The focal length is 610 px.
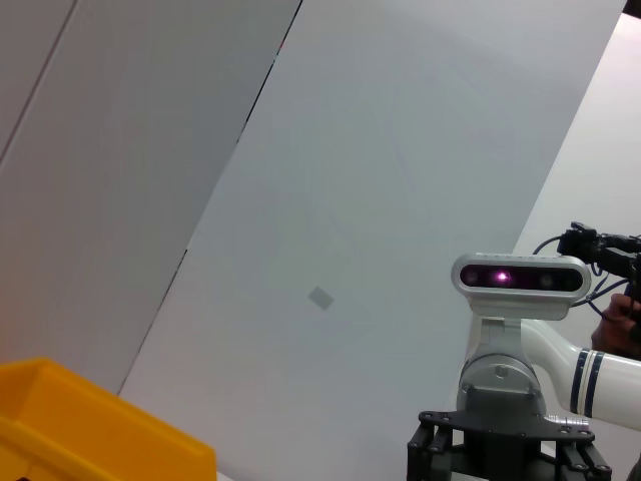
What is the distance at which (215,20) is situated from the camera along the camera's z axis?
24.87 inches

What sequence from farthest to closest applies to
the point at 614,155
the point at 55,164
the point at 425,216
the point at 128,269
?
the point at 614,155, the point at 425,216, the point at 128,269, the point at 55,164

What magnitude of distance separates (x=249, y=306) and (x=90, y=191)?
0.31 m

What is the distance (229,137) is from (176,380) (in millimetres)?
332

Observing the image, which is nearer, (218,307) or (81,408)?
(81,408)

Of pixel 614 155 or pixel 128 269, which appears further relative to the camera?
pixel 614 155

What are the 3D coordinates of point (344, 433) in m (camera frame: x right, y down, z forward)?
(0.039, 0.245, 0.789)

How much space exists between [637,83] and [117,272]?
93.6cm

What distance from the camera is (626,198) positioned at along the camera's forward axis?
1075 mm

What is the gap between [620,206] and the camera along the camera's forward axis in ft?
3.54

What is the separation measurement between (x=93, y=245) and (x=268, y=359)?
0.979ft

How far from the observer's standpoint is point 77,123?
50.2 cm

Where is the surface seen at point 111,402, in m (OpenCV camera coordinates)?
(-0.178, 0.141, 0.544)

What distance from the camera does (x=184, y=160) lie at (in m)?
0.70

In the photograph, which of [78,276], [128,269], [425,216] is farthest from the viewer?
[425,216]

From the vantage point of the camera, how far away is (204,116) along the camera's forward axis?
0.70 meters

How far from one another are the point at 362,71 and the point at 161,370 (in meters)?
0.48

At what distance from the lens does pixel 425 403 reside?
30.64 inches

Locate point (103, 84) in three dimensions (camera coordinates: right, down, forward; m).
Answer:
(-0.174, -0.132, 0.510)

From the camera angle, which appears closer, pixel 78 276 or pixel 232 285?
pixel 78 276

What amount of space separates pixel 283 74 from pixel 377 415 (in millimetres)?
465

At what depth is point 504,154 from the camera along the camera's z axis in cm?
77.1

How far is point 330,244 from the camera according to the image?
801 millimetres
